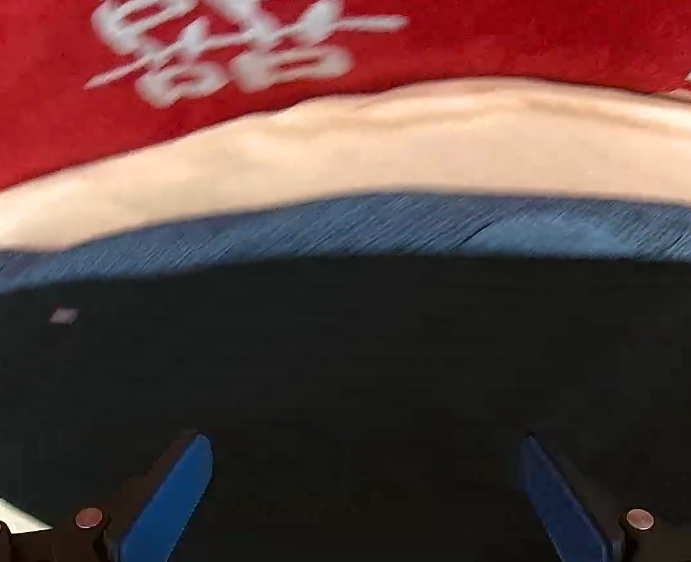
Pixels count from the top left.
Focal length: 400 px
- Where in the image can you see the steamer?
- I can't see the steamer here.
